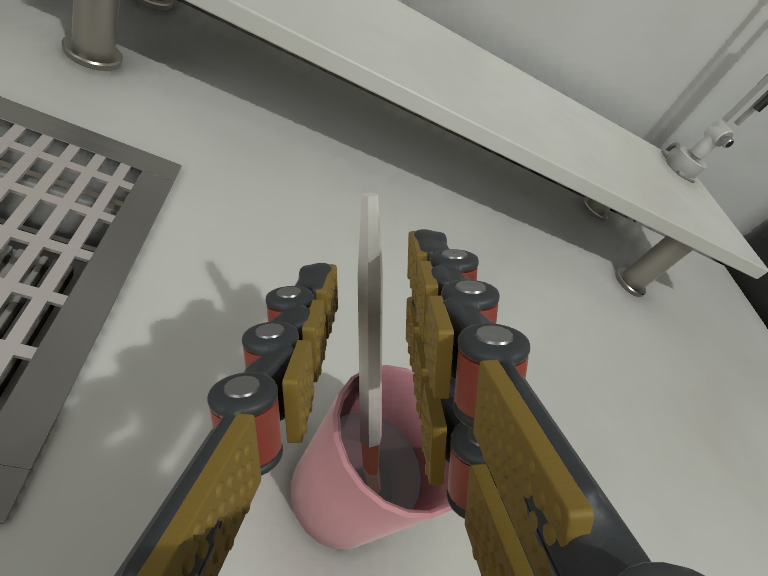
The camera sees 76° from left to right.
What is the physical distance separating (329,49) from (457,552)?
1.083ft

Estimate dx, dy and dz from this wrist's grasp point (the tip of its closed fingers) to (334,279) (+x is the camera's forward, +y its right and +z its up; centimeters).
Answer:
(1.0, -1.4, 1.0)

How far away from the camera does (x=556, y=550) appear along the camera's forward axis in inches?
2.57

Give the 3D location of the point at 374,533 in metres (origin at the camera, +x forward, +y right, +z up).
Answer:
(0.203, -0.004, -0.101)

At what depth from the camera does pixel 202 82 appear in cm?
42.1

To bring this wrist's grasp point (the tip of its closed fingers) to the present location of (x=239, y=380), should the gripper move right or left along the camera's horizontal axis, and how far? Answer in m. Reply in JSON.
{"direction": "left", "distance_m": 0.028}

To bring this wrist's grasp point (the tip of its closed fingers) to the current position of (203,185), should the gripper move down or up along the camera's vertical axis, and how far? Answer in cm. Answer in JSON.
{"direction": "up", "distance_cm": 7.8}

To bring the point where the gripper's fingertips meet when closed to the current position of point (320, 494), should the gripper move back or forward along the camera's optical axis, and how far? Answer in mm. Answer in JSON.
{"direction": "forward", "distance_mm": 35}

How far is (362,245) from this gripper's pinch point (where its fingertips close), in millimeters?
25

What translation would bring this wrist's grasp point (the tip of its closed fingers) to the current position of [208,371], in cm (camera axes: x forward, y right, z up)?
(8.9, -8.7, -3.6)

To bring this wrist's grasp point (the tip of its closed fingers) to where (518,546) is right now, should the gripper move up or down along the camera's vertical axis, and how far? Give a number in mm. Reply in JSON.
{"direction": "down", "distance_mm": 39}

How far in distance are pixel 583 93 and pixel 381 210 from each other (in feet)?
1.167

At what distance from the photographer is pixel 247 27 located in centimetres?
33.9

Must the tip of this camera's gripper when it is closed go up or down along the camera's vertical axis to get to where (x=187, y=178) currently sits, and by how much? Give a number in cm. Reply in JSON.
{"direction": "up", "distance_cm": 8.3}

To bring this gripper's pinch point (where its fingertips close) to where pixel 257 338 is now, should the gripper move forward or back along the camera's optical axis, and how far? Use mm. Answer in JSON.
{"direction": "back", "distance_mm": 40}

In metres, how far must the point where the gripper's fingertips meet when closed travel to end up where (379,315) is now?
0.021

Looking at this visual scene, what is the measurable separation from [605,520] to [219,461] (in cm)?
6.3

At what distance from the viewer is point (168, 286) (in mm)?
279

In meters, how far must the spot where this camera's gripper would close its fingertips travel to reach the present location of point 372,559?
0.139

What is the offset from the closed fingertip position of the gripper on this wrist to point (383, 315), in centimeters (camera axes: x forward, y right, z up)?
(17.6, 0.4, -1.2)
